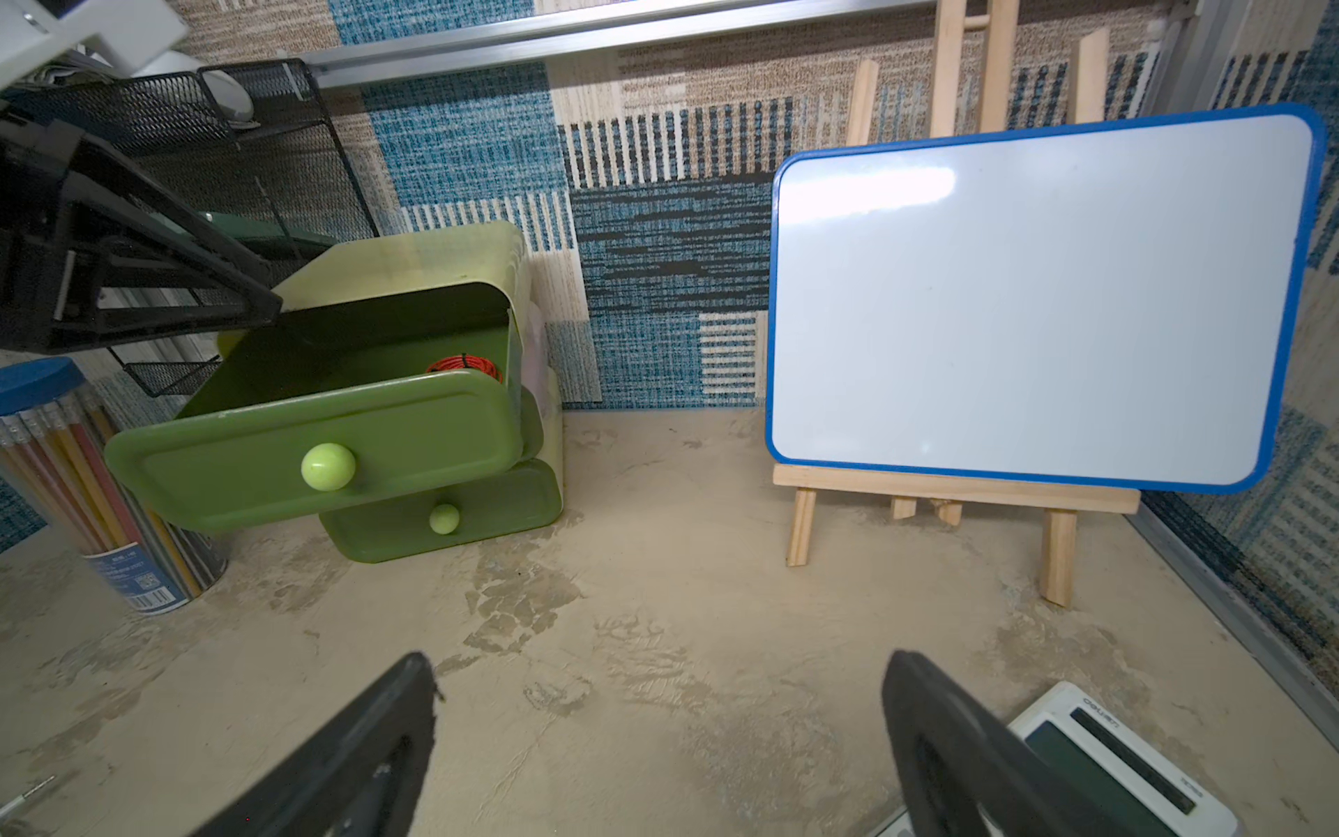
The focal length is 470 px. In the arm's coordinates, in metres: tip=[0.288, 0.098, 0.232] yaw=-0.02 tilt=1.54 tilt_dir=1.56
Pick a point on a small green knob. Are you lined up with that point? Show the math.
Small green knob: pixel (328, 463)
Going straight down, the gripper lands: below the picture
Offset right in the picture ≈ -0.188 m
Offset up in the picture ≈ 0.151 m
Picture right, in the arm's axes = (cos(yaw), sin(yaw)) = (cos(-0.02), sin(-0.02)) = (1.000, -0.020)
Picture up, in the arm's axes = (-sin(yaw), cos(yaw)) = (0.020, 1.000)
Move = offset right × picture right + offset up × picture up = -0.188 × (1.000, -0.020) + 0.151 × (0.020, 1.000) = (-0.185, 0.155) m
New position = tip + move = (0.288, 0.098) + (-0.185, 0.155) = (0.103, 0.253) m
Distance to move = √((-0.185)² + 0.155²) = 0.241 m
Lined up (within 0.02 m)? 0.241 ≥ 0.02, so no
